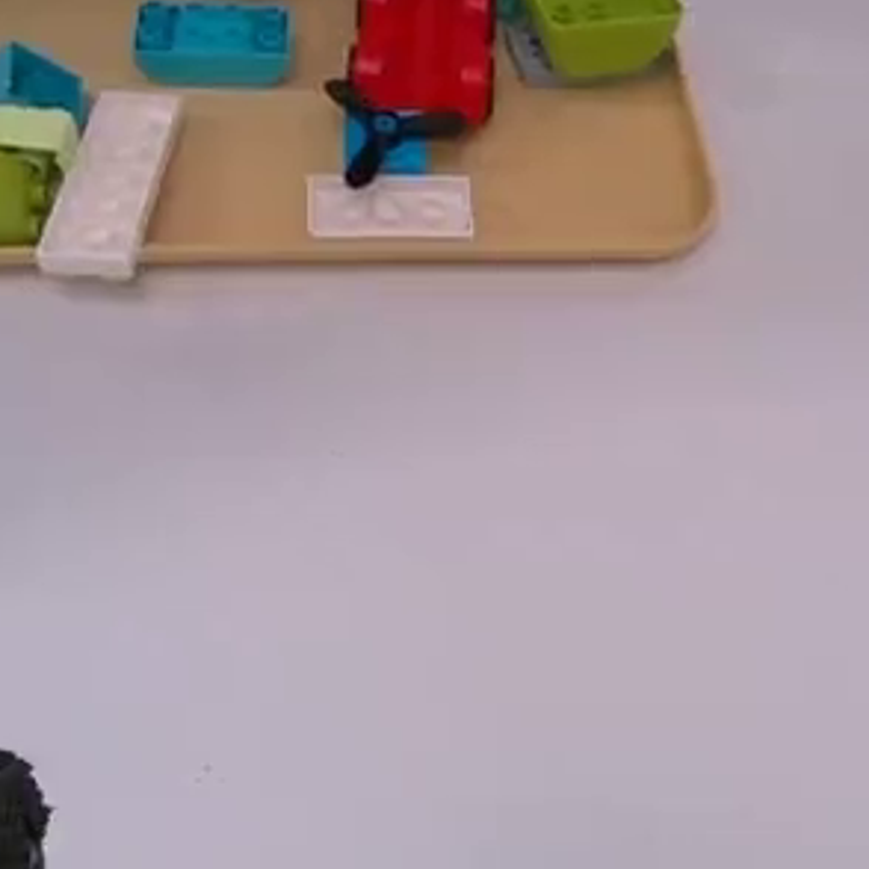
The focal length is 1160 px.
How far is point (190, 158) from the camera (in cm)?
47.2
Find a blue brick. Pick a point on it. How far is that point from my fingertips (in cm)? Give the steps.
Where the fingertips would meet: pixel (603, 811), depth ≈ 9.5 cm
Blue brick: pixel (187, 45), depth ≈ 48.3 cm
Forward = object depth - fingertip depth = 48.3 - 9.5 = 38.8 cm
Right of the fingertips ≈ -17.1 cm
Down from the fingertips ≈ -17.7 cm
Straight-line distance = sqrt(forward^2 + right^2 + down^2) = sqrt(38.8^2 + (-17.1)^2 + (-17.7)^2) = 45.9 cm
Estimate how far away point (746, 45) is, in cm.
57.4
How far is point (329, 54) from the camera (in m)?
0.520
